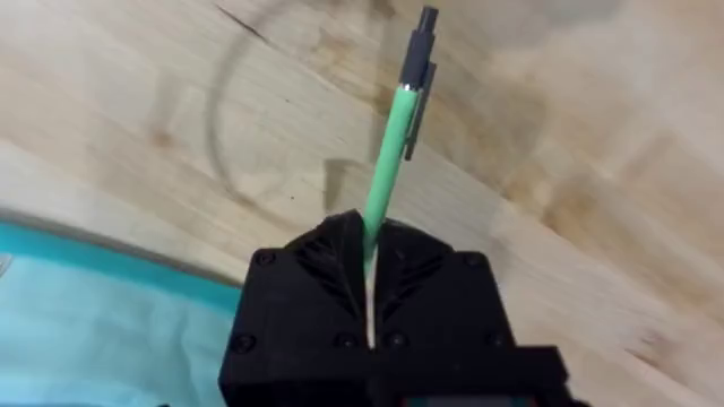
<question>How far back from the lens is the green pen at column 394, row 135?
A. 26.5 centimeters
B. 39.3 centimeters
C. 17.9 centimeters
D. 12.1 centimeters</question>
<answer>C. 17.9 centimeters</answer>
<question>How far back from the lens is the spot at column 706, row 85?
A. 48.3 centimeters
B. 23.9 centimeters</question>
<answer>B. 23.9 centimeters</answer>
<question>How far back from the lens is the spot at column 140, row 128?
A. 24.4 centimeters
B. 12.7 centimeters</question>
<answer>A. 24.4 centimeters</answer>
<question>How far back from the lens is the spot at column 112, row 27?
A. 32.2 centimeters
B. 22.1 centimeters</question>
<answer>B. 22.1 centimeters</answer>
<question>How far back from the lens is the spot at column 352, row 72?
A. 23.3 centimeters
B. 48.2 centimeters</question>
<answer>A. 23.3 centimeters</answer>
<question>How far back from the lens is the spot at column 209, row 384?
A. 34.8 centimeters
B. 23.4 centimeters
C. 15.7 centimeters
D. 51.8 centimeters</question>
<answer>B. 23.4 centimeters</answer>
